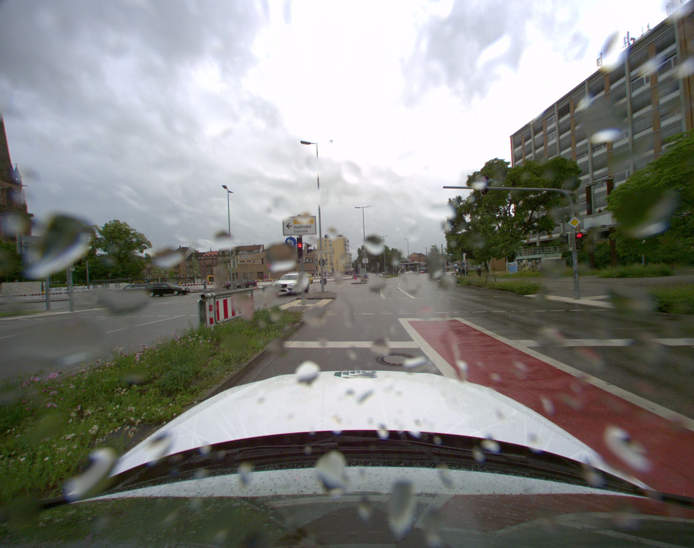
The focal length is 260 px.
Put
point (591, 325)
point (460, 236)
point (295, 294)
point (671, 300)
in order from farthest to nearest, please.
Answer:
1. point (460, 236)
2. point (295, 294)
3. point (671, 300)
4. point (591, 325)

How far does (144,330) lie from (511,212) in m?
53.7

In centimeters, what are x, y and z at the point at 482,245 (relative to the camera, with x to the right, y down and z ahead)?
(1070, -217, 2130)

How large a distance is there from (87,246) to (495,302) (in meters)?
106

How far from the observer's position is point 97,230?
76.8 meters

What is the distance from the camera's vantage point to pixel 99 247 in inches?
2838

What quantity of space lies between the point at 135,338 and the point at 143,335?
32cm

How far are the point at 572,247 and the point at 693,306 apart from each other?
128ft

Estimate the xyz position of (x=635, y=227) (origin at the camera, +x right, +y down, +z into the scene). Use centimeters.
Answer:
(1530, -243, 1402)

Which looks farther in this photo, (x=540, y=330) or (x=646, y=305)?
(x=646, y=305)

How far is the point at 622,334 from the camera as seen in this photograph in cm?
586

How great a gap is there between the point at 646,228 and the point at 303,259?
58.2 metres

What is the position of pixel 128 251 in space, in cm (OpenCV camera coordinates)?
(-6518, -589, 7580)

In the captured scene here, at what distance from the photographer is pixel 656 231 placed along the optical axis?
16.6 metres

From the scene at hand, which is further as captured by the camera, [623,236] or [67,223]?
[67,223]

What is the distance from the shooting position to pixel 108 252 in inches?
2833

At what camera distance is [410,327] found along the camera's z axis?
726cm

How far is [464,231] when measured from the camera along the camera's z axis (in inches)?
1855

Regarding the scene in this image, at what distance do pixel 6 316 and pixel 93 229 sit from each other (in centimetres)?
8773

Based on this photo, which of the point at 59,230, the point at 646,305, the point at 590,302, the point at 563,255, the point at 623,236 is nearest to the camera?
the point at 646,305

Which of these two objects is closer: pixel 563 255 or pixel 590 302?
pixel 590 302

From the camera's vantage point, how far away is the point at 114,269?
72.7 metres

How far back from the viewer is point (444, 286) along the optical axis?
2627 centimetres
